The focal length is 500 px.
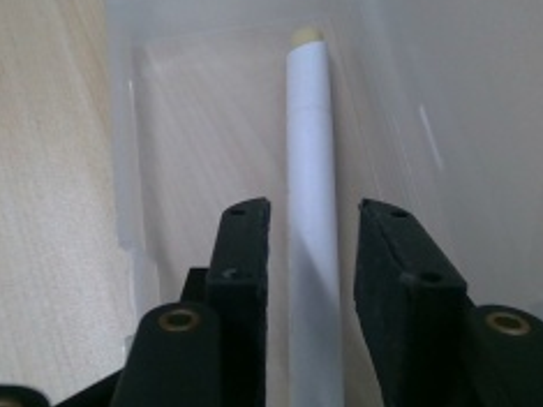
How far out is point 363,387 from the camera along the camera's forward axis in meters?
0.122

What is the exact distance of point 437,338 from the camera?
66 mm

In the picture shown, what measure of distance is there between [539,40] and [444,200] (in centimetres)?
6.7

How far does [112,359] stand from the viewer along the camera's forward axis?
12.8cm

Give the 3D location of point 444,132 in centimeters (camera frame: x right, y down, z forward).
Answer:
(5.2, -2.1, 15.1)

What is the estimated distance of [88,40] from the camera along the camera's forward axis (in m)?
0.163

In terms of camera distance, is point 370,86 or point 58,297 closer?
point 58,297

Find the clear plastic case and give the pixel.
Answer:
(514,100)

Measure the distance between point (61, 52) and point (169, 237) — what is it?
0.075 metres

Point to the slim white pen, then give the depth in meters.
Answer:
(313, 174), 0.104 meters

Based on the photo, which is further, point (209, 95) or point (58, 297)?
point (209, 95)

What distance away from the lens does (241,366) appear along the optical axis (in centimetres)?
6.6

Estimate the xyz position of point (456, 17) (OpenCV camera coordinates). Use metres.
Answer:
(0.061, -0.062, 0.166)

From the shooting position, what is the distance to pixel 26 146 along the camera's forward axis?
0.150m

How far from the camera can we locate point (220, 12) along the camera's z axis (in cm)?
16.7

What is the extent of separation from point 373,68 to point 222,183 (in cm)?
6.1

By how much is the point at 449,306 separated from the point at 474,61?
0.119 metres

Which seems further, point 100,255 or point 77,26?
point 77,26

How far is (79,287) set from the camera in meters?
0.134
